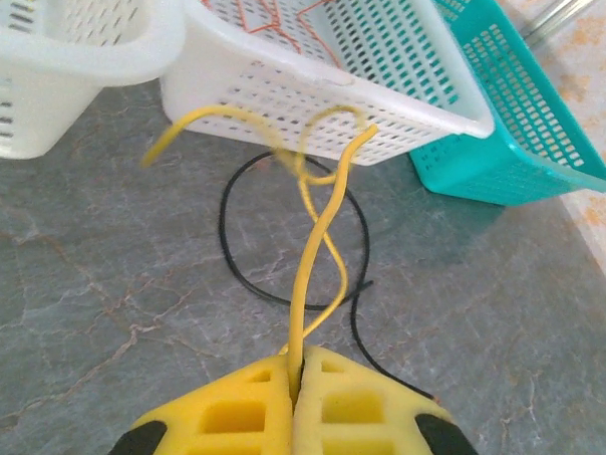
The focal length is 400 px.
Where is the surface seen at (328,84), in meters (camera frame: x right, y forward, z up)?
(0.012, 0.193, 0.070)

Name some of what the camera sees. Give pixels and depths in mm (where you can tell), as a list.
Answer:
- counter (101, 285): 190 mm
- yellow cable (316, 229)

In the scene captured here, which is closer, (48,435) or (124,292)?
(48,435)

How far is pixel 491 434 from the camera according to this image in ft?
0.981

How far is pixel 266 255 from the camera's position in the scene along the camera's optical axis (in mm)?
256

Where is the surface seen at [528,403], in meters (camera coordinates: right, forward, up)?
(0.195, 0.344, -0.152)

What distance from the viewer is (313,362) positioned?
0.084m

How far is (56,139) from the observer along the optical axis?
0.180 meters

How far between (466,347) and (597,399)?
0.680 feet

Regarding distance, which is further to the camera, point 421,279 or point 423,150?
point 423,150

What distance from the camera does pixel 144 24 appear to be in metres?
0.135

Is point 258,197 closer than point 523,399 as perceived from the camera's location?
Yes

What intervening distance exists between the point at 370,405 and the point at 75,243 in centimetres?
17.5

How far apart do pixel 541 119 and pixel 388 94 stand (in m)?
0.401

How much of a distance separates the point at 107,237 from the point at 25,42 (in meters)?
0.117

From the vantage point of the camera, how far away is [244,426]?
7.0 cm

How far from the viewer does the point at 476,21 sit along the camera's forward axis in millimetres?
587

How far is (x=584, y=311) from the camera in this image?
0.504 m
